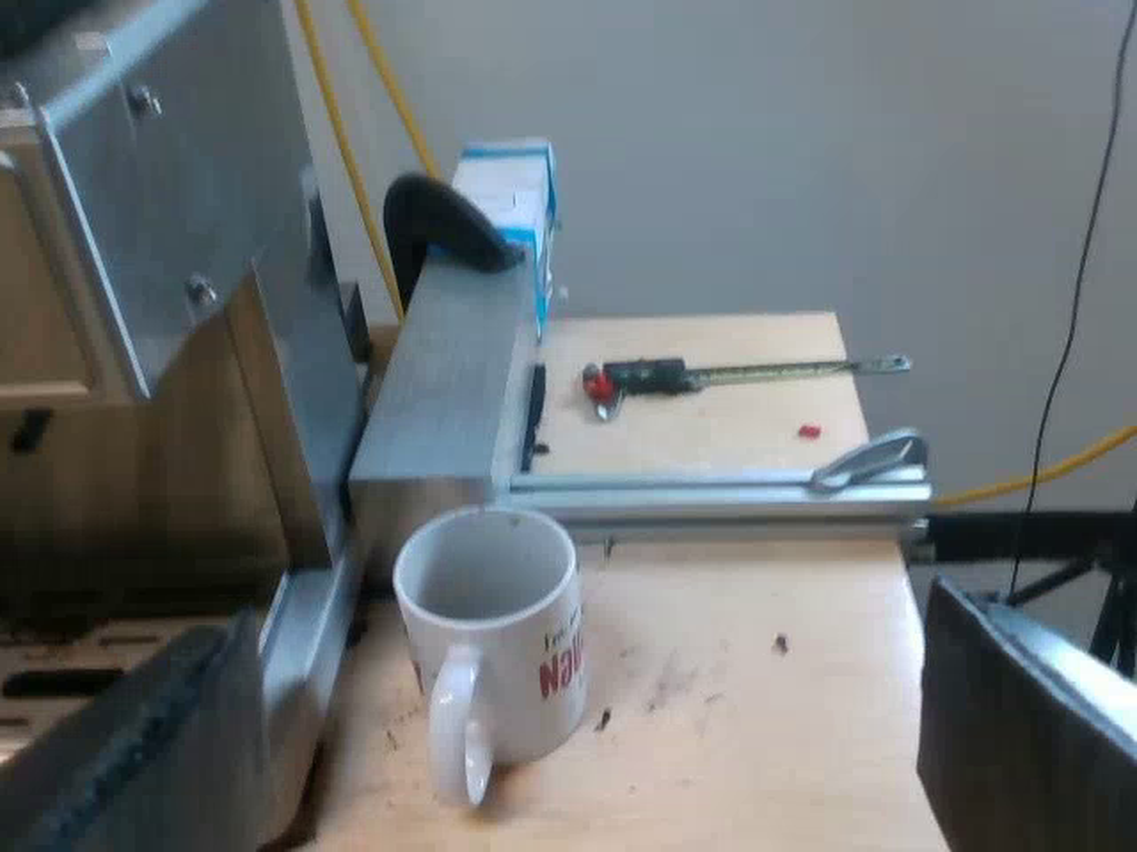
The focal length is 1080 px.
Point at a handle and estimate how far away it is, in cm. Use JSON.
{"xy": [459, 735], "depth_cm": 44.2}
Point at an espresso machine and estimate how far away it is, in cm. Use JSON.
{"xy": [183, 382], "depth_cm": 50.4}
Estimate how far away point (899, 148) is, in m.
1.305
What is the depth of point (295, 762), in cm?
47.7
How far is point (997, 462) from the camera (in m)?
1.550
